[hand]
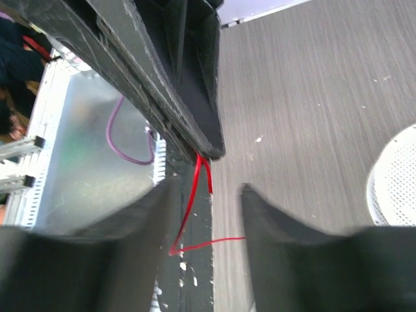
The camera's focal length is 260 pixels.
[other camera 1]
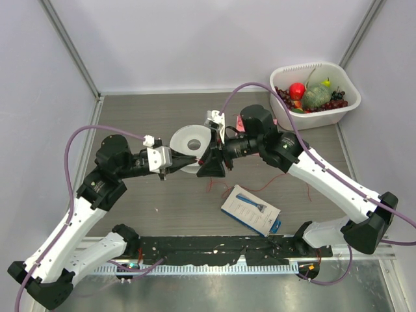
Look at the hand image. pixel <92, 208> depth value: 22.6 in
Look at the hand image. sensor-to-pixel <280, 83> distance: 20.2 in
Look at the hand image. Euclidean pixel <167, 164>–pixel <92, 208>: 8.1 in
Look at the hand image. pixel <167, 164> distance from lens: 21.3 in
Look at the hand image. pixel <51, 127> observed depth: 29.0 in
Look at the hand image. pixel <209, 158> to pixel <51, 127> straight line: 30.6 in
